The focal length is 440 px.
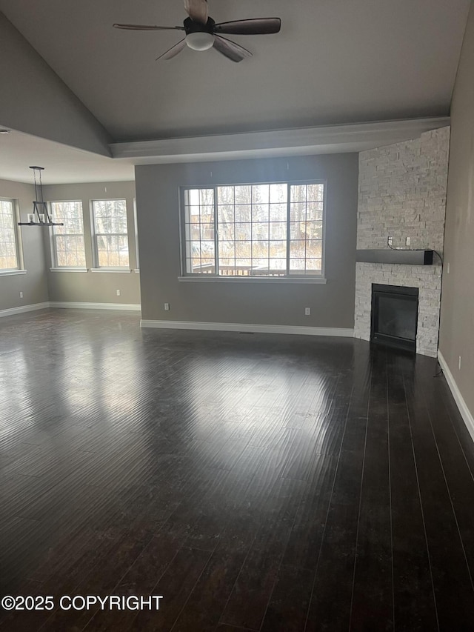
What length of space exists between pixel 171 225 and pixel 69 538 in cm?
600

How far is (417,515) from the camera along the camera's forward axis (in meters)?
2.45

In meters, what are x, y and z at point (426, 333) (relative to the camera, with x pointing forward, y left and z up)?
(5.82, -2.50, -0.23)

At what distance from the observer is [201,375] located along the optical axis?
5.14 metres

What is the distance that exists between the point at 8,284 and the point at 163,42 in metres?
6.54

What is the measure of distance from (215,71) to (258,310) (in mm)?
3616

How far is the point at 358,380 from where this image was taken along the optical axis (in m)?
4.86

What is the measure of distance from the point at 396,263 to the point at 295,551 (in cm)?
459

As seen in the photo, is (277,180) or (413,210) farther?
(277,180)

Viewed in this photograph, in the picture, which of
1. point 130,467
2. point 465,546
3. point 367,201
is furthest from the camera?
point 367,201

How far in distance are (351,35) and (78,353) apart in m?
5.15

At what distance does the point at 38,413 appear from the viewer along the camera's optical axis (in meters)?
4.03

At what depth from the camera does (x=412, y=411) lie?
395 centimetres

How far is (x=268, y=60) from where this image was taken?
5070mm

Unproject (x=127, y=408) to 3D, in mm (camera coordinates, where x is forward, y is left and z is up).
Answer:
(4129, 1031, -868)

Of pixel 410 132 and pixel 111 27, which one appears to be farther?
pixel 410 132

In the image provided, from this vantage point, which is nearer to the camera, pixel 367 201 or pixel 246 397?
pixel 246 397

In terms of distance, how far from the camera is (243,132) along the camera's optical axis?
6.36 metres

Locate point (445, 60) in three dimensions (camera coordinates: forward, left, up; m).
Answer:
(4.70, -2.23, 2.73)

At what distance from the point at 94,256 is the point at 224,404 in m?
7.03

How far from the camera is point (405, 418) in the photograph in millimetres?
3809

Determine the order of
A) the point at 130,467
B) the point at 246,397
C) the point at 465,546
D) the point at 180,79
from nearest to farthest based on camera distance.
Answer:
the point at 465,546
the point at 130,467
the point at 246,397
the point at 180,79

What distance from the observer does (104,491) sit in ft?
9.02
